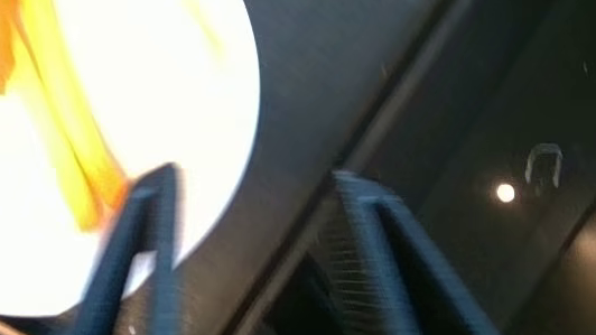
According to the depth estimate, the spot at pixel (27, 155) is 8.8 inches from the camera.
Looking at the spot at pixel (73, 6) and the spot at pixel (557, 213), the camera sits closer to the spot at pixel (73, 6).
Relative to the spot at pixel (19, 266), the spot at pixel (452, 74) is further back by 1.9 inches.
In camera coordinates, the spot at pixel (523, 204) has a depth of 10.5 inches.
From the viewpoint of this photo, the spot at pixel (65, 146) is 8.8 inches away.
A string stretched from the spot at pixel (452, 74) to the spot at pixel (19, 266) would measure 6.1 inches.
